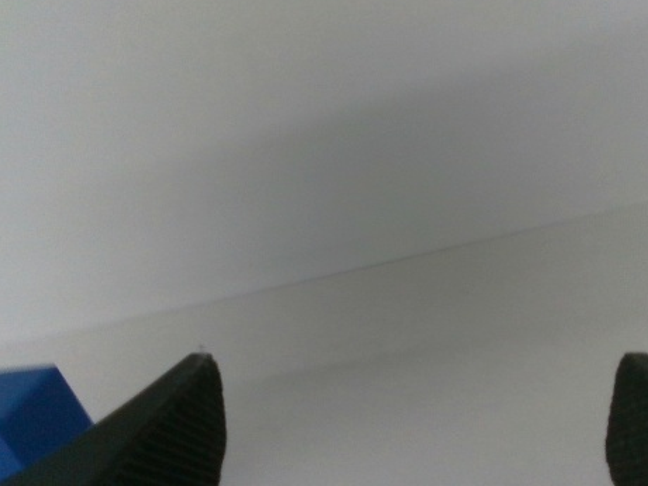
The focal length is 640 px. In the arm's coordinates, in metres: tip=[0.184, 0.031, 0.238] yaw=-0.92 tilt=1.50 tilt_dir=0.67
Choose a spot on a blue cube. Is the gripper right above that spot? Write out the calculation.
Blue cube: at (10, 423)
Where the gripper would land: below the image
Gap right in the image: about -0.239 m
Gap up in the image: about 0.175 m
Image right, in the arm's axes = (cos(yaw), sin(yaw)) = (cos(-0.92), sin(-0.92)) = (0.606, -0.796)
Image up, in the arm's axes = (-sin(yaw), cos(yaw)) = (0.796, 0.606)
Move = gap right * image right + gap up * image up = -0.239 * (0.606, -0.796) + 0.175 * (0.796, 0.606) = (-0.006, 0.296) m
Goal = tip + move = (0.184, 0.031) + (-0.006, 0.296) = (0.178, 0.327) m
Distance to move = sqrt((-0.006)^2 + 0.296^2) = 0.296 m
Lined up (within 0.02 m)? 0.296 >= 0.02, so no
